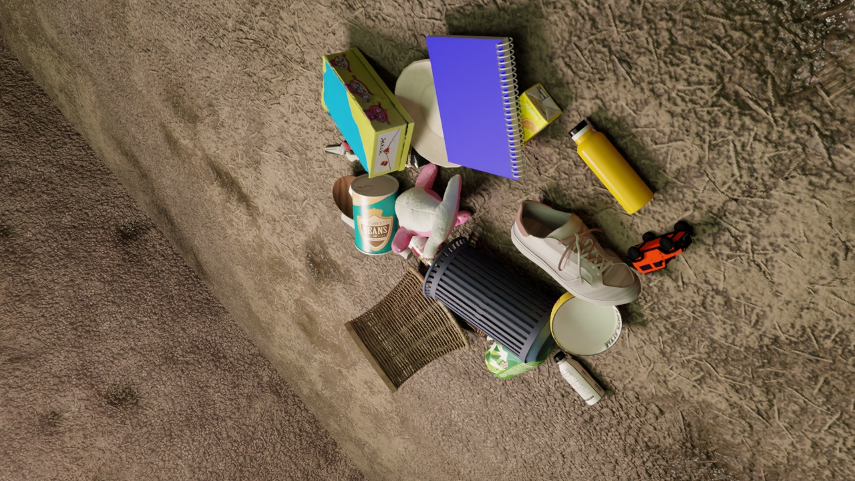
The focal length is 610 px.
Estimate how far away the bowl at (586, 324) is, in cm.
104.8
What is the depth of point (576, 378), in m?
1.181
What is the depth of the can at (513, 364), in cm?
126.3
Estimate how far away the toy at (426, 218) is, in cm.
115.8
